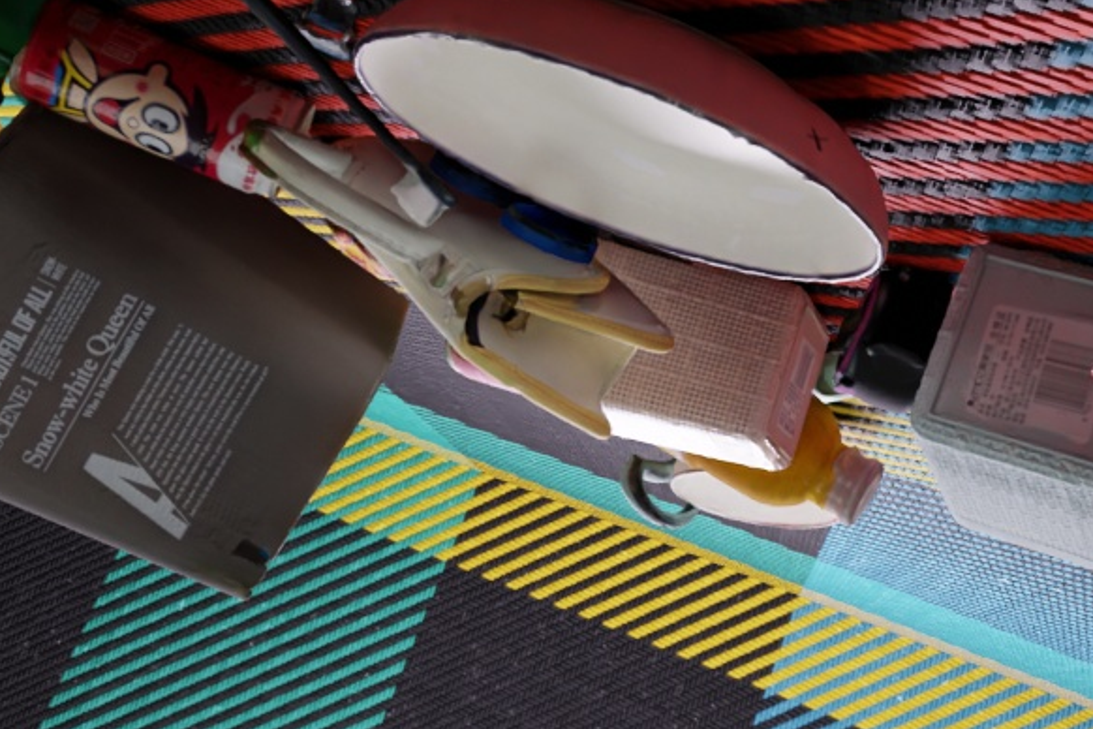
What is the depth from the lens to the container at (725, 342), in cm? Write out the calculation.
Edge pixels: (600, 263), (818, 315)
True size across the line of sight ≈ 10.9 cm
Apparent size = √((818 - 600)² + (315 - 263)²) = 224 px
Focal length ≈ 1720 px
Distance from the camera = focal length × true size / apparent size = 1720 × 10.9 / 224 = 83.7 cm
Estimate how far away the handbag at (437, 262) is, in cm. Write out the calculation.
Edge pixels: (249, 127), (665, 353)
True size across the line of sight ≈ 20.3 cm
Apparent size = √((665 - 249)² + (353 - 127)²) = 473 px
Distance from the camera = focal length × true size / apparent size = 1720 × 20.3 / 473 = 73.8 cm
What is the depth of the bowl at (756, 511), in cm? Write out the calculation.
Edge pixels: (669, 478), (831, 526)
True size across the line of sight ≈ 11.0 cm
Apparent size = √((831 - 669)² + (526 - 478)²) = 169 px
Distance from the camera = focal length × true size / apparent size = 1720 × 11.0 / 169 = 112.0 cm
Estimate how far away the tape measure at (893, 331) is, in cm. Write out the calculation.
Edge pixels: (914, 267), (865, 404)
True size across the line of sight ≈ 6.0 cm
Apparent size = √((914 - 865)² + (404 - 267)²) = 145 px
Distance from the camera = focal length × true size / apparent size = 1720 × 6.0 / 145 = 71.2 cm
